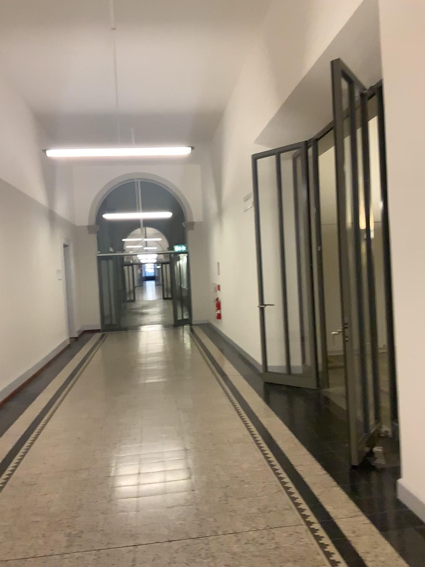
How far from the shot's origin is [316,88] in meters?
4.62

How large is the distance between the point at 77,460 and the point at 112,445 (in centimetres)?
38

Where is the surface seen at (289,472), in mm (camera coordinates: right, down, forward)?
(589, 1460, 3535)

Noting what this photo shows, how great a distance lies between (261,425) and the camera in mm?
4566

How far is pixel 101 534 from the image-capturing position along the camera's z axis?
283cm

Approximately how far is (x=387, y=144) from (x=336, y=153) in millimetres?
622

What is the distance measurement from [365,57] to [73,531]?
13.4 ft

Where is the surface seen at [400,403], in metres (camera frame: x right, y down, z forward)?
(1.22, 0.81, 3.03)

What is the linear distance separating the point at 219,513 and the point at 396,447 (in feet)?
4.09

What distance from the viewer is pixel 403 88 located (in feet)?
9.05

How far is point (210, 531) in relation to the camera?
280 cm

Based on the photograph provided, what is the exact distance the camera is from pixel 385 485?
127 inches

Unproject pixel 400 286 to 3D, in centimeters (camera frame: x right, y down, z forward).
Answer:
(120, 5, 297)

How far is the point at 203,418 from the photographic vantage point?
191 inches

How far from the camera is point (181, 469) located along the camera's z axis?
3672 mm

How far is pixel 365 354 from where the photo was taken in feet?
12.9

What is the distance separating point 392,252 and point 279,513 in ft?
5.91
